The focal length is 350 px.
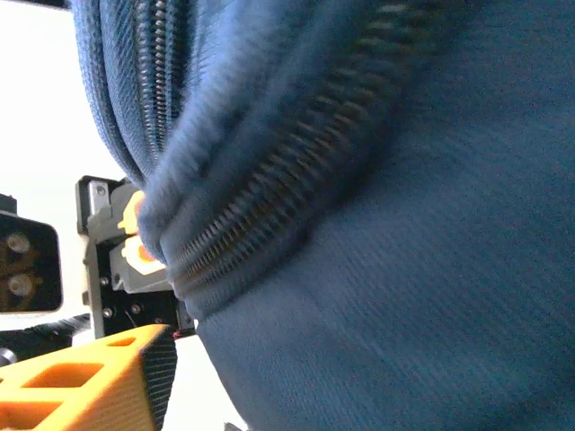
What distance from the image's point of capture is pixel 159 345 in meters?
0.079

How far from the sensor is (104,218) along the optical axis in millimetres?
180

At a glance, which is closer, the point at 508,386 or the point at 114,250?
the point at 508,386

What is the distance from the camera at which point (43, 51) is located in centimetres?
66.4

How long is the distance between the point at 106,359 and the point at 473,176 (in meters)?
0.076

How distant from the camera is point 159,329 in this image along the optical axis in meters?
0.086

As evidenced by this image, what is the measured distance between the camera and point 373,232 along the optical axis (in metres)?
0.060

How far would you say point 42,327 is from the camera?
0.254 metres

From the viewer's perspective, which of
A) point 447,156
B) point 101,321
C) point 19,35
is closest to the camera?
point 447,156

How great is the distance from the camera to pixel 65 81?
68.4cm

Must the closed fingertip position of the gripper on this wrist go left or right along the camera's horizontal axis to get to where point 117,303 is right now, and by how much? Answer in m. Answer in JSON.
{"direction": "left", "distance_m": 0.085}

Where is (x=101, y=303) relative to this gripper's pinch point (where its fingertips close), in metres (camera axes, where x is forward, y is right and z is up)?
(0.077, -0.090, -0.010)

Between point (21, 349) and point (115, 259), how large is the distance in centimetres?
12.6

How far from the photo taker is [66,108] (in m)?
0.688

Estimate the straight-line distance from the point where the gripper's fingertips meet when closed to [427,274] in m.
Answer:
0.050

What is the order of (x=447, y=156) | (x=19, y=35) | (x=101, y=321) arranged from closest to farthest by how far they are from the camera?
(x=447, y=156) < (x=101, y=321) < (x=19, y=35)

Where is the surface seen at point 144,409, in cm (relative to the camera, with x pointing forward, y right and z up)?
(7.1, -2.9, -4.0)

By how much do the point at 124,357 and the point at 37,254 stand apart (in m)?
0.114

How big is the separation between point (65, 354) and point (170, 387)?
0.025 metres

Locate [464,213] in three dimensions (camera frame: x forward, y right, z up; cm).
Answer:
(5.4, 2.7, 0.0)

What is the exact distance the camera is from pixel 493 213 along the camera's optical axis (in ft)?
0.173

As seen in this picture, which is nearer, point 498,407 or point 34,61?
point 498,407

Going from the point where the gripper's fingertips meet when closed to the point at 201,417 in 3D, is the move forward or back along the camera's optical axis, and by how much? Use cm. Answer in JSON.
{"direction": "forward", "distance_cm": 69.0}

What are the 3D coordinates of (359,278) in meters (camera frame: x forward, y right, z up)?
(0.061, 0.013, -0.011)

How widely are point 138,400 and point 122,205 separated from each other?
128 millimetres

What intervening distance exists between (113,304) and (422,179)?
168mm

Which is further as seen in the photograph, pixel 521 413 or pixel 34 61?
pixel 34 61
